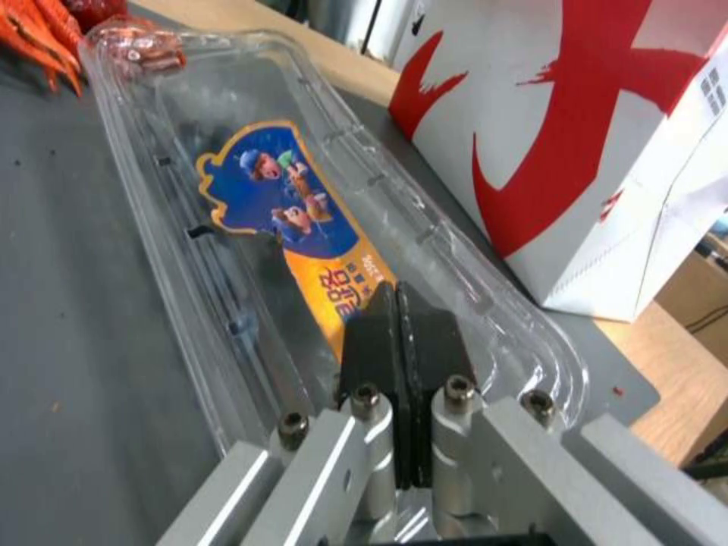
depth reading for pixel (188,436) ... 4 in
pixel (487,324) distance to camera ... 10 in
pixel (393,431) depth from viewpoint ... 4 in
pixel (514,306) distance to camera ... 11 in
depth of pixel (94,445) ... 4 in
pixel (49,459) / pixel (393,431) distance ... 3 in
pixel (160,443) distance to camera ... 4 in
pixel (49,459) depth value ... 4 in
